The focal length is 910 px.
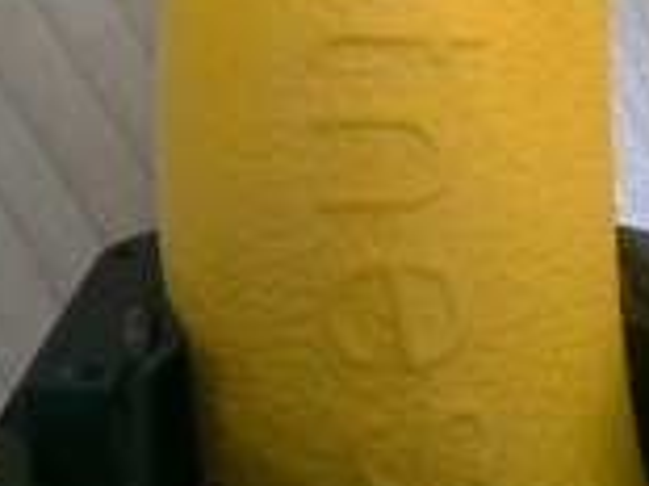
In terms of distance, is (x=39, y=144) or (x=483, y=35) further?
(x=39, y=144)

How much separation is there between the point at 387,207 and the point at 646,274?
0.036m

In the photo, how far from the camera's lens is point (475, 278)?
0.058 m

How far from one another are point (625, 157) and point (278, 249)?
2.44 inches

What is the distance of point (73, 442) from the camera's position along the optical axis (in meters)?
0.067

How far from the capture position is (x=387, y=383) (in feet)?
0.192

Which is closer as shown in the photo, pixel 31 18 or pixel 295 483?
pixel 295 483

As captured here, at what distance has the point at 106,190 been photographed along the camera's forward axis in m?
0.108

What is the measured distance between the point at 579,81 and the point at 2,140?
72 mm

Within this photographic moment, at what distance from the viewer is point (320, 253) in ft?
0.194

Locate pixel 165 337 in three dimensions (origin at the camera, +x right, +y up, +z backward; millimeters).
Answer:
(-13, -7, -72)

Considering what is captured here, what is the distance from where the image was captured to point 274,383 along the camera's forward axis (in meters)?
0.062

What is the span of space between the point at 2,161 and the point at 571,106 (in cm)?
7.2

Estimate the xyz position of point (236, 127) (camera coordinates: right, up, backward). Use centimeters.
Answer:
(-0.6, 0.8, -6.1)

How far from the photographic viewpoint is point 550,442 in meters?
0.061

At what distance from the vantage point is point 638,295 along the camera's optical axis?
8.2cm

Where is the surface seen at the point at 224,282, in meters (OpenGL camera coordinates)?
(-0.007, -0.003, -0.063)

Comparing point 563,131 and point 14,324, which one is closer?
point 563,131

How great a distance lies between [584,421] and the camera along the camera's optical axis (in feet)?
0.205

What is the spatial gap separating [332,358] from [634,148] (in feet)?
0.206
